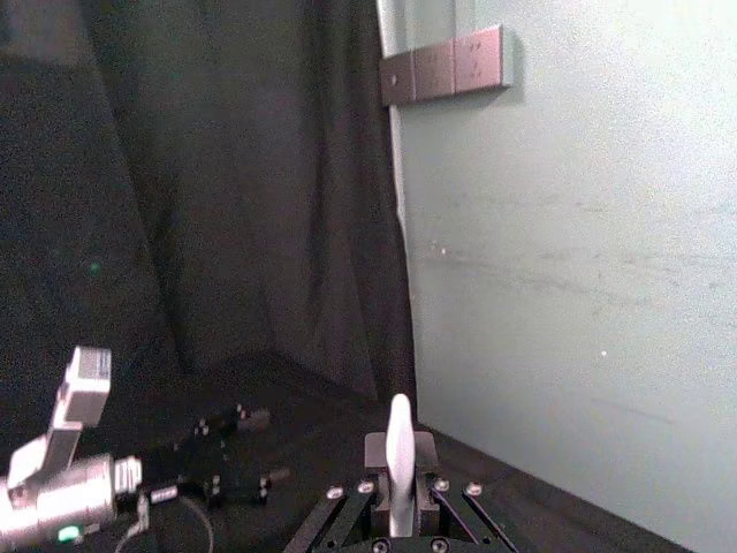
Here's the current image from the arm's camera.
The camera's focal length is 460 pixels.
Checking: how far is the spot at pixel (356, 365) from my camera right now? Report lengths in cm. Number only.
106.2
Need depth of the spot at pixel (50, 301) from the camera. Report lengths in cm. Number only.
74.5
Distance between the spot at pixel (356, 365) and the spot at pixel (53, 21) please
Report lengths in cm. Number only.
83.4
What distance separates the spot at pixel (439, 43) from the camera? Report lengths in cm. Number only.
79.1
